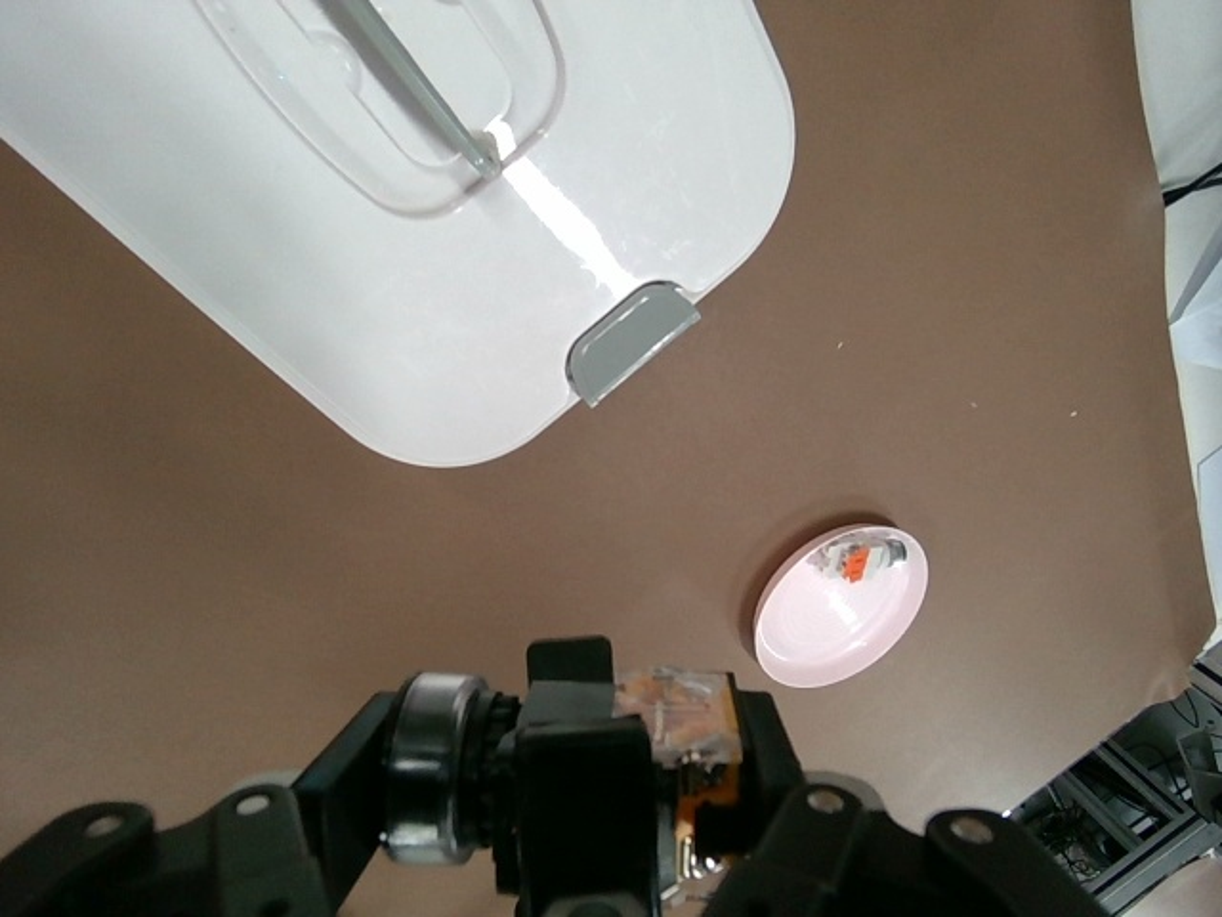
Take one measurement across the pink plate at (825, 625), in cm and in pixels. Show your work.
Physical size ≈ 18.2 cm
Opposite edges: (769, 674), (908, 535)
Size in pixels = sqrt((908 - 769)^2 + (674 - 535)^2) = 197 px
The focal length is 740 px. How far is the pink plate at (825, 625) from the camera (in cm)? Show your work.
Depth = focal length * physical size / size in pixels = 740 * 18.2 / 197 = 68.4 cm
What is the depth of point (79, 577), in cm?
45.4
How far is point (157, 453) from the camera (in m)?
0.435
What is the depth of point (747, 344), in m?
0.536
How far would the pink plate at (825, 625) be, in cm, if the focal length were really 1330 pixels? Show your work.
Depth = focal length * physical size / size in pixels = 1330 * 18.2 / 197 = 122.9 cm
